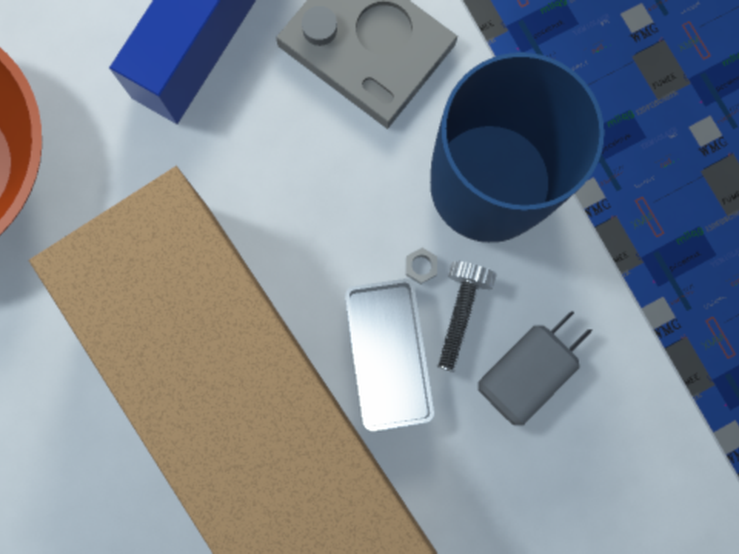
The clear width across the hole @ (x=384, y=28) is 3.0 centimeters.
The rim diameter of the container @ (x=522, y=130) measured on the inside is 6.6 centimeters.
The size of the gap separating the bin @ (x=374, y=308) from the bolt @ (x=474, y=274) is 0.5 centimeters.
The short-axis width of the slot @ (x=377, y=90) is 0.8 centimeters.
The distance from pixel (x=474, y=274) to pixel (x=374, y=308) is 5.6 centimeters.
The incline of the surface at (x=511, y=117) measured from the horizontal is 87 degrees.
